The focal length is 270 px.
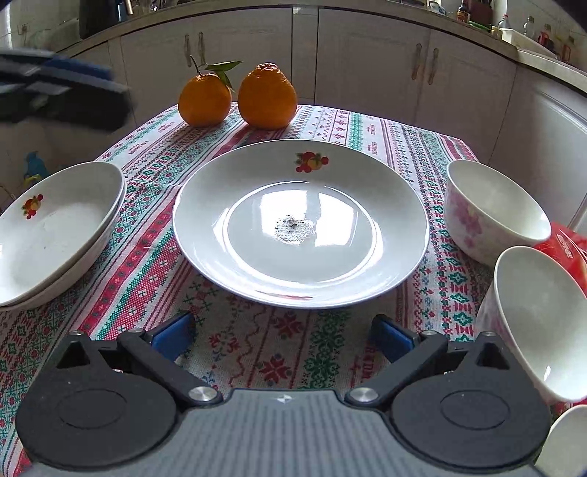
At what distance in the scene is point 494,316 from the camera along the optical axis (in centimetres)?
10.3

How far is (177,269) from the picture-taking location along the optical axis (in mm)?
179

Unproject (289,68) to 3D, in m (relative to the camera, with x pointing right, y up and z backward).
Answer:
(0.019, 0.643, -0.805)

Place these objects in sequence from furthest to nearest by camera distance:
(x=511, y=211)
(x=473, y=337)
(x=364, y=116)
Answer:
(x=364, y=116) → (x=511, y=211) → (x=473, y=337)

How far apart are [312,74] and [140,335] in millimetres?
980

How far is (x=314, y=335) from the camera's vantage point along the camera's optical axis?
0.487 feet

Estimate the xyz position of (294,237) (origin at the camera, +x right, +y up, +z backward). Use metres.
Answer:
(0.008, 0.011, -0.202)

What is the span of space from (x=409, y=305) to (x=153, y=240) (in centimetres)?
19.3

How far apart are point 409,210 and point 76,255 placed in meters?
0.231

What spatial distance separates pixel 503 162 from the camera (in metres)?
0.745

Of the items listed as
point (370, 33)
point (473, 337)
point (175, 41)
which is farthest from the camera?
point (175, 41)

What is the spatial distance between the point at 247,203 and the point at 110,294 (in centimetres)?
13.2

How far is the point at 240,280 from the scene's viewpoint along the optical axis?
15.4cm

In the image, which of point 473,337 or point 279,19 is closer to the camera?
point 473,337

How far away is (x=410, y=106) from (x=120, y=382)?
3.463ft

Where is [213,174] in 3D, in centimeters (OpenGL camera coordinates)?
(-5.8, 6.4, -21.6)

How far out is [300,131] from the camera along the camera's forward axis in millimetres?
341

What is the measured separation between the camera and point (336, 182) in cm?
23.9

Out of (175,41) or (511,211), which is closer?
(511,211)

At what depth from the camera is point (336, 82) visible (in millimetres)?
810

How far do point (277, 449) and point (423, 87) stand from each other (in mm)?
1046

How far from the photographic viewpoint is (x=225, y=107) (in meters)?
0.343

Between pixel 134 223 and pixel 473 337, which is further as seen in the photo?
pixel 134 223
